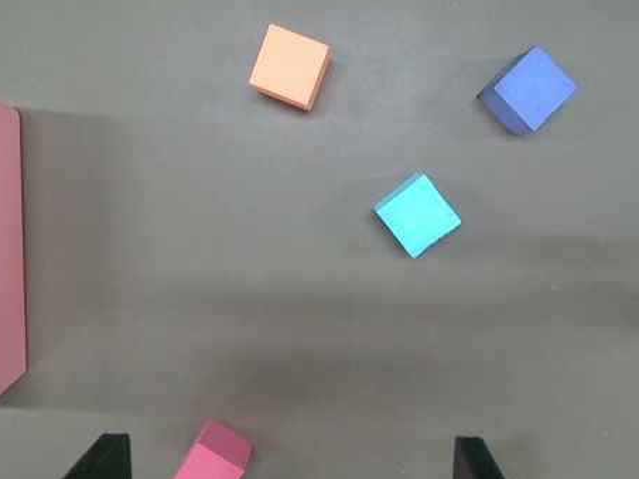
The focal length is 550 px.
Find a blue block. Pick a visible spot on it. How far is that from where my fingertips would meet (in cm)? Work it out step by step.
Where the fingertips would meet: pixel (295, 449), depth ≈ 16.4 cm
Blue block: pixel (414, 211), depth ≈ 53.6 cm
Ahead = object depth - fingertip depth = 53.6 - 16.4 = 37.2 cm
Right of the fingertips ≈ 9.4 cm
Down from the fingertips ≈ -9.2 cm
Distance = √(ahead² + right² + down²) = √(37.2² + 9.4² + (-9.2)²) = 39.5 cm
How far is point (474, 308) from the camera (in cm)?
61.1
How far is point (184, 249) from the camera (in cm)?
60.3
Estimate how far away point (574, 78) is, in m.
0.577
